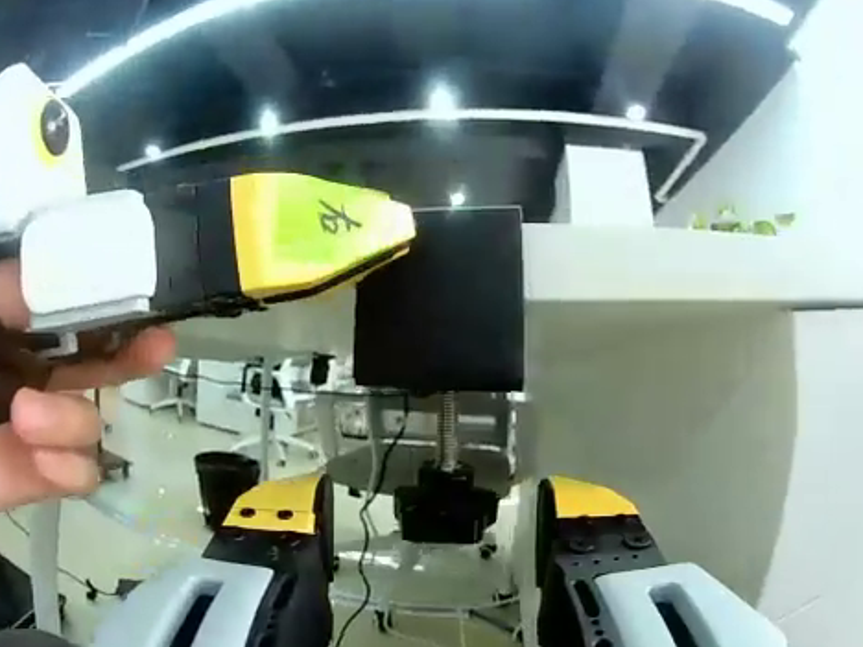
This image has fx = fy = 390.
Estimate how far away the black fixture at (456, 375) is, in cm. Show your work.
Real size ≈ 4.8 cm
Endpoints: (354, 375), (522, 375)
Size in the image = 522 - 354 = 168 px
Distance from the camera = focal length · real size / size in the image = 390 · 4.8 / 168 = 11.1 cm
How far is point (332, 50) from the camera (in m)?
2.460
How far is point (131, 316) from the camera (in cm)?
6.4
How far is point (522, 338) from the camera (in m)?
0.106
